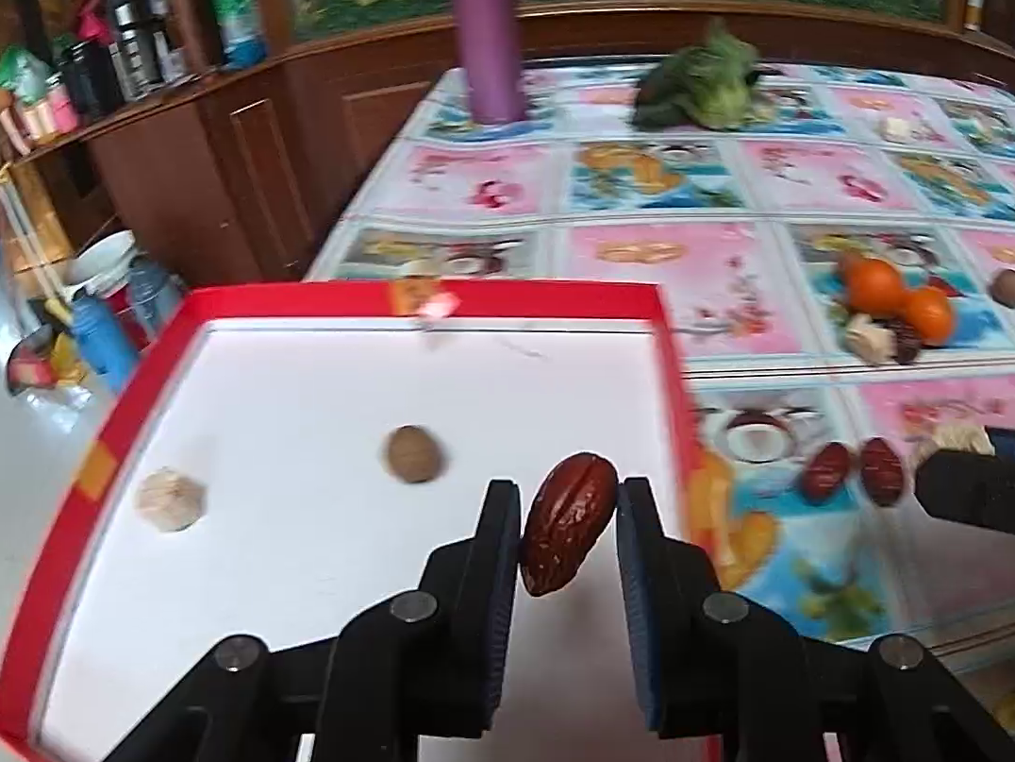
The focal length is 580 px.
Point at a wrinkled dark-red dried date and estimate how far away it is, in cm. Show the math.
Location: (567, 523)
Edges: (523, 584), (604, 458)
Apparent size = sqrt((604 - 523)^2 + (584 - 458)^2) = 150 px
Actual size ≈ 3.2 cm
Distance from the camera = focal length * actual size / apparent size = 580 * 3.2 / 150 = 12.4 cm
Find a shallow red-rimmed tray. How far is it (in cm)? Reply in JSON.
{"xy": [100, 465], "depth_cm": 20.1}
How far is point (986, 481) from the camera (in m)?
0.107
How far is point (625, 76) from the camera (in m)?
0.623
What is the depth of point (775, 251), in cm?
34.7
